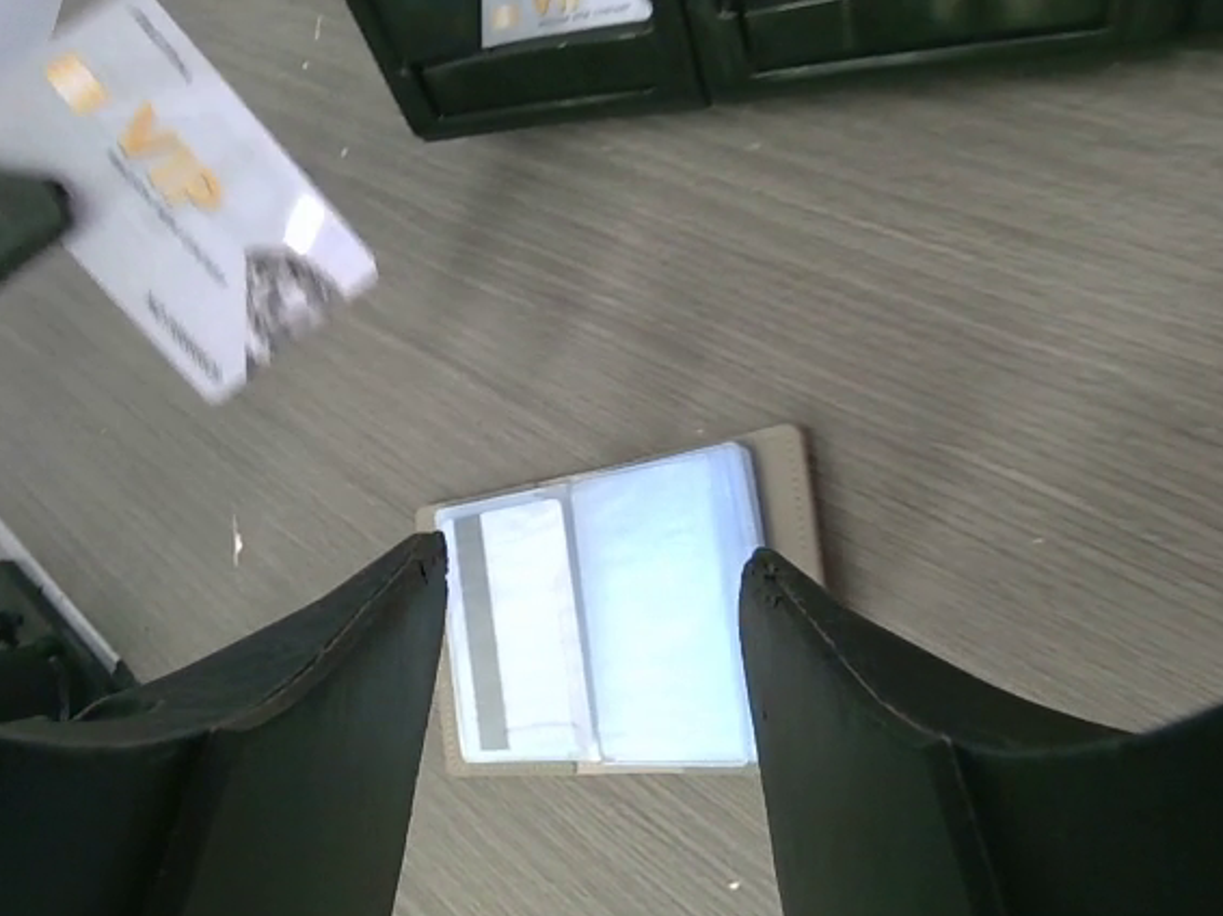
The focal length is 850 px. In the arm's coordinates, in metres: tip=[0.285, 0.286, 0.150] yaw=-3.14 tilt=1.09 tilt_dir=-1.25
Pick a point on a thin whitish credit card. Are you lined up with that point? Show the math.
Thin whitish credit card: pixel (204, 230)
Going straight down, the gripper lands at: (810, 566)
Error right in the image ≈ -0.100 m
Error up in the image ≈ 0.078 m
Image right, in the arm's axes = (cos(yaw), sin(yaw)) = (cos(-3.14), sin(-3.14)) = (-1.000, -0.002)
Image up, in the arm's axes = (-sin(yaw), cos(yaw)) = (0.002, -1.000)
Move = error right × image right + error up × image up = -0.100 × (-1.000, -0.002) + 0.078 × (0.002, -1.000) = (0.100, -0.078) m
New position = tip + move = (0.285, 0.286) + (0.100, -0.078) = (0.385, 0.208) m
Length of the move = √(0.100² + (-0.078)²) = 0.127 m
Lined up (within 0.02 m)? 0.127 ≥ 0.02, so no
